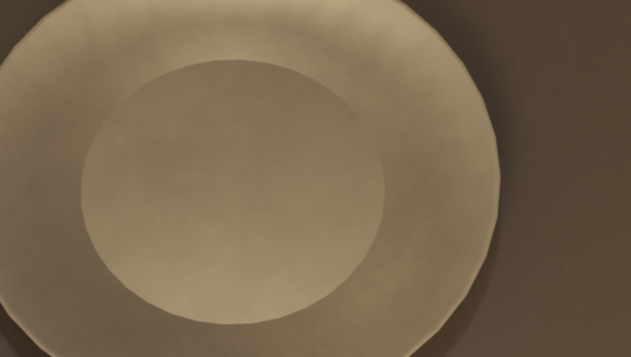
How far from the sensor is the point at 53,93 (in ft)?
3.209

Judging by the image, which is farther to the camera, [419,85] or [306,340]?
[419,85]

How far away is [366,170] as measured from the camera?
0.971 metres

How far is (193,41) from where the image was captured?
100.3 centimetres

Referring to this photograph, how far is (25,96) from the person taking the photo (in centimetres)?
97.2

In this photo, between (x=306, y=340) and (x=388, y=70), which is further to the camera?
(x=388, y=70)

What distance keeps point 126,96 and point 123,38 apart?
0.103 feet

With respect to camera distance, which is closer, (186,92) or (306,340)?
(306,340)

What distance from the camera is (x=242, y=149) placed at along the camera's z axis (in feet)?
3.201

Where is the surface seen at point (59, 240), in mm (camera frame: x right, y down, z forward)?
(-125, 30, 942)

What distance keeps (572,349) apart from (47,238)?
26.0 centimetres

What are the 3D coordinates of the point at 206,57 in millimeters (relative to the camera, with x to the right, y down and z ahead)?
(-57, -63, 1002)

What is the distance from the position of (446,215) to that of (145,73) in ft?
0.573

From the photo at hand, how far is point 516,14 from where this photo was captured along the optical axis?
102.6 cm

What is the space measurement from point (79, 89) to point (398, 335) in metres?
0.213

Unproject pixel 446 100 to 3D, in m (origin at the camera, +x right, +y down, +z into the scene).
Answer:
(0.066, -0.039, 0.976)

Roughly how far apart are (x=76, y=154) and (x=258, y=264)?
11.0 centimetres

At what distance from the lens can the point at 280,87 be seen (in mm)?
994

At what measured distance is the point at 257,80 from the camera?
39.22 inches

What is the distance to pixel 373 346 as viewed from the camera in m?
0.908

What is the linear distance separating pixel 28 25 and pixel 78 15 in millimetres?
36
